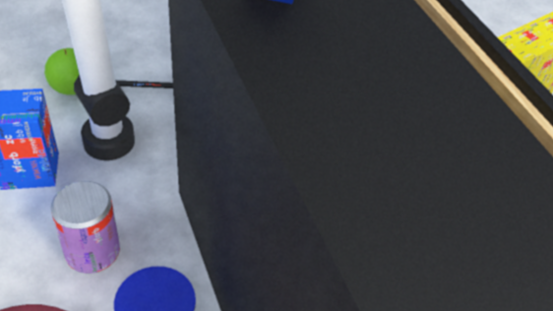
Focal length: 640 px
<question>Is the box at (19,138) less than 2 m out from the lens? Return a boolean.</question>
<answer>true</answer>
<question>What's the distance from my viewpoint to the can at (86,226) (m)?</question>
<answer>I'd say 0.773 m.</answer>
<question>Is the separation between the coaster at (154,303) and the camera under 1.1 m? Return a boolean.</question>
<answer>true</answer>
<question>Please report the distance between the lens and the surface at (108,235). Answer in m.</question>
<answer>Approximately 0.814 m.</answer>
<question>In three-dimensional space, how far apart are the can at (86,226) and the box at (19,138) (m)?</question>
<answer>My estimate is 0.182 m.</answer>
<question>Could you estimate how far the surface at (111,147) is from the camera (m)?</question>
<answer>Approximately 0.960 m.</answer>
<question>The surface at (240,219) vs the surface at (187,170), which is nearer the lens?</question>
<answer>The surface at (240,219) sits closer.</answer>
